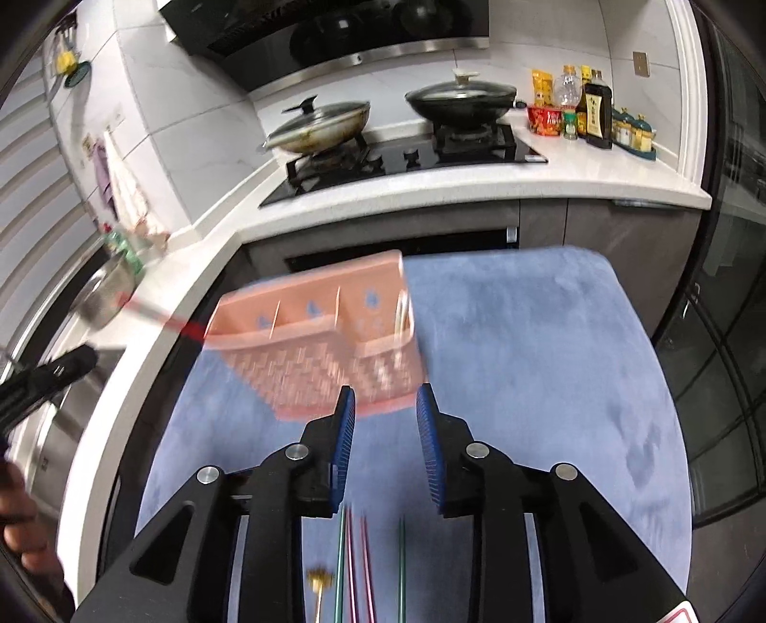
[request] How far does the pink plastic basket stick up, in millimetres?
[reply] 147 mm
